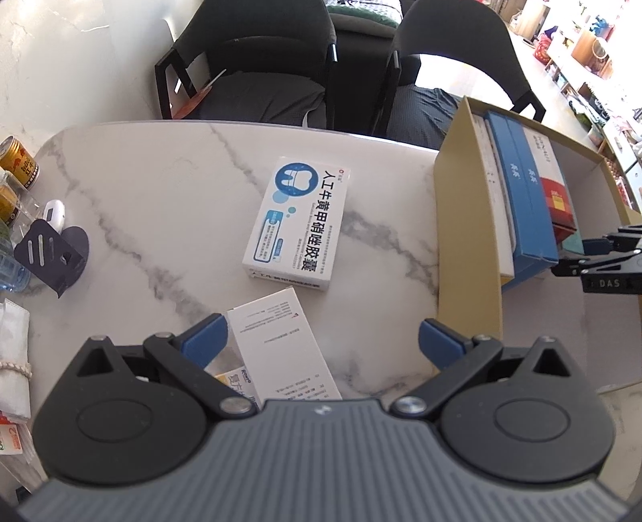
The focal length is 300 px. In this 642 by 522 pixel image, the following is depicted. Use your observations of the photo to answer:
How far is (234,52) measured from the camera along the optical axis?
0.879 metres

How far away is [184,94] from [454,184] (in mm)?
955

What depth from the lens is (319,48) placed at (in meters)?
0.749

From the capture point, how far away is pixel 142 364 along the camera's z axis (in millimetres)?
83

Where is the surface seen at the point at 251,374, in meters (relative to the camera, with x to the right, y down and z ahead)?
(-0.059, 0.103, 0.227)

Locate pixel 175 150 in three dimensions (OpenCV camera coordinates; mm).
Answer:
(-201, -134, 358)

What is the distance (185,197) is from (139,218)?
0.066 m

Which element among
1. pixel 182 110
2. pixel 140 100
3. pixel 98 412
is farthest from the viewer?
pixel 182 110

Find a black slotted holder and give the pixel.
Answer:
[52, 249]

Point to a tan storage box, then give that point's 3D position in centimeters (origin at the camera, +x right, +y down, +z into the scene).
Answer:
(470, 225), at (12.8, -2.1, 23.9)

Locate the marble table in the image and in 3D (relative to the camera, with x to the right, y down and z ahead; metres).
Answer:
[161,181], at (-0.207, -0.087, 0.337)

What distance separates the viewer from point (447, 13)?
0.662 meters

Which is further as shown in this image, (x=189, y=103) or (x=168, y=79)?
(x=189, y=103)

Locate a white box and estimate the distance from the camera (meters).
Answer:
(281, 349), 0.236 meters

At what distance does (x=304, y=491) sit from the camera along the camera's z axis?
38 millimetres

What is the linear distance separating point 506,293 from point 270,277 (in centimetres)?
26.6

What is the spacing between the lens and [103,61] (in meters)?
0.449

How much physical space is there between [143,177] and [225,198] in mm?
130

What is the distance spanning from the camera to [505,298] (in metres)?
0.295

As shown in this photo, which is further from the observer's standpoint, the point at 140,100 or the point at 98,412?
the point at 140,100

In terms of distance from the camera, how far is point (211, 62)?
927 mm

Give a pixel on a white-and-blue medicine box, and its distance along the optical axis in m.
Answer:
(299, 225), 0.286 m
